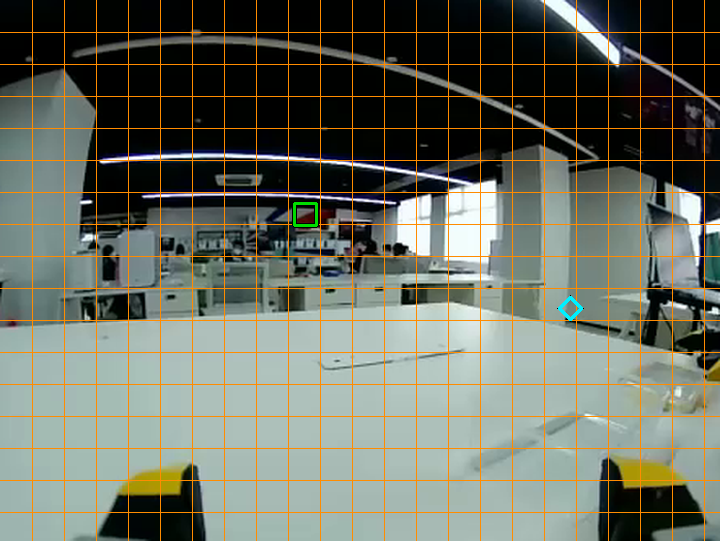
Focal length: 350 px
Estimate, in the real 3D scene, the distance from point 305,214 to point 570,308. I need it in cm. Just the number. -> 498.5
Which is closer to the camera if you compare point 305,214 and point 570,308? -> point 570,308
